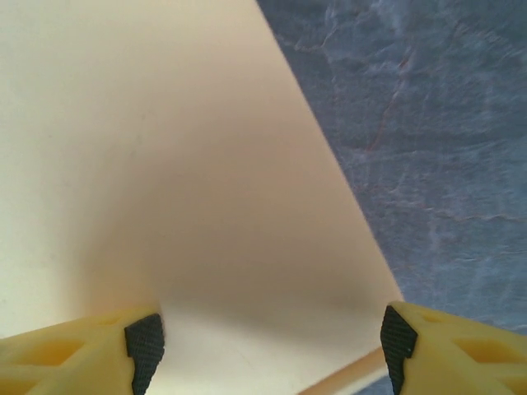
Q: Is the tool tip left of the paper box located at 165,164?
A) Yes
B) No
A: B
Q: Robot self-check: advance 1 inch in gripper direction; still short of the paper box located at 165,164?
A) Yes
B) No
A: A
